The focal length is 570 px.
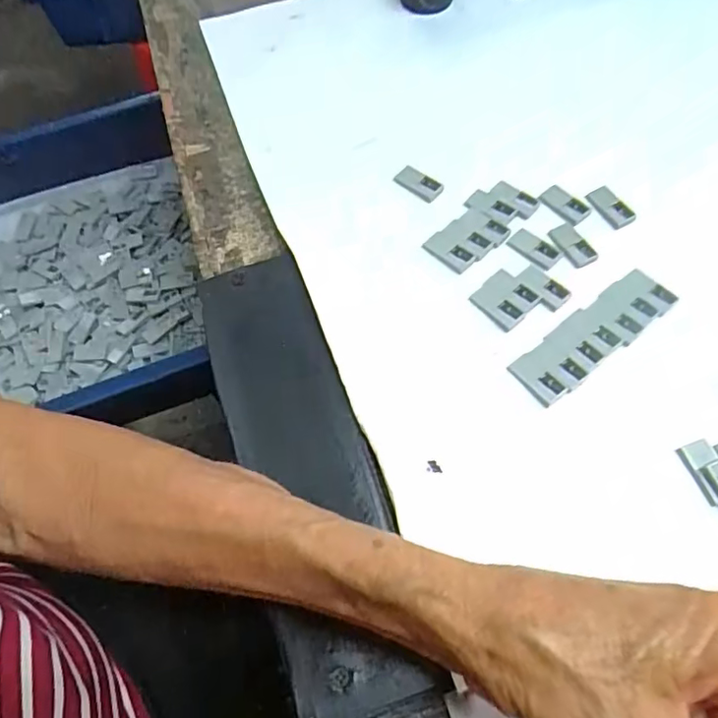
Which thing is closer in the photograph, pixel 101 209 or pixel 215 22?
pixel 215 22

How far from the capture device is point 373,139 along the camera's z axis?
1.536 ft

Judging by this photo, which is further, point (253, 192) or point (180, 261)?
point (180, 261)

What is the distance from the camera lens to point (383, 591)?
176 millimetres

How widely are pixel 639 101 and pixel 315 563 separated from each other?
0.503 m

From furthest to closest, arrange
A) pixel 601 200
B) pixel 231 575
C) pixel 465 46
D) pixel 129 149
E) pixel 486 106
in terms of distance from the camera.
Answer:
pixel 129 149 > pixel 486 106 > pixel 465 46 > pixel 601 200 > pixel 231 575

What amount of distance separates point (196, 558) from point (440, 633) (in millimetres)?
91

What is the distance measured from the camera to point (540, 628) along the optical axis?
0.520 ft

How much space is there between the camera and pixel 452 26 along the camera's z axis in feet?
1.355

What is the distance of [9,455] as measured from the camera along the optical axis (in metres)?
0.217

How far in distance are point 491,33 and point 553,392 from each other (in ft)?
0.956

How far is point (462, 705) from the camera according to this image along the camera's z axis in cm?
21.8

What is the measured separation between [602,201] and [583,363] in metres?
0.105

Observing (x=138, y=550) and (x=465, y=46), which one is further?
(x=465, y=46)

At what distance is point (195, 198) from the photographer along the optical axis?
0.349m

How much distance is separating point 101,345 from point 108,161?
0.700 ft

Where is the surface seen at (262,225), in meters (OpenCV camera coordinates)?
(-0.056, -0.077, 0.332)

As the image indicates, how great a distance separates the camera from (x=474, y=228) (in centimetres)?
31.6

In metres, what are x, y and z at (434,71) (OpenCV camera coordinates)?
(0.056, -0.215, 0.429)

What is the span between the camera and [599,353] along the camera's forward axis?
28.3 cm

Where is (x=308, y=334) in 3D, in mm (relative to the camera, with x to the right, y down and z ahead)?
(-25, -12, 286)

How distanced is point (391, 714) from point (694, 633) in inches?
4.73

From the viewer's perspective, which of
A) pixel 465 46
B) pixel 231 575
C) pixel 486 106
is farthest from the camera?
pixel 486 106
